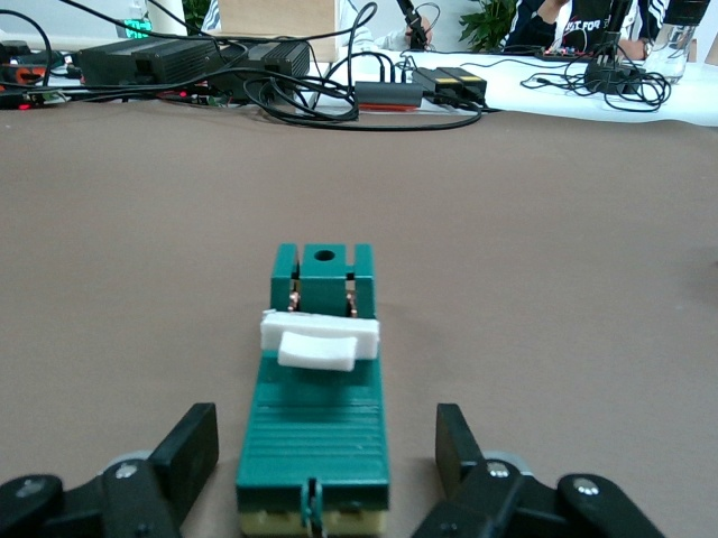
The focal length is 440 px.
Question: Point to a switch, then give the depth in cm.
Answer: <316, 430>, 13 cm

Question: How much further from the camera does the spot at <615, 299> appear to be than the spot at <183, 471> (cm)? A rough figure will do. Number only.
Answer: 12

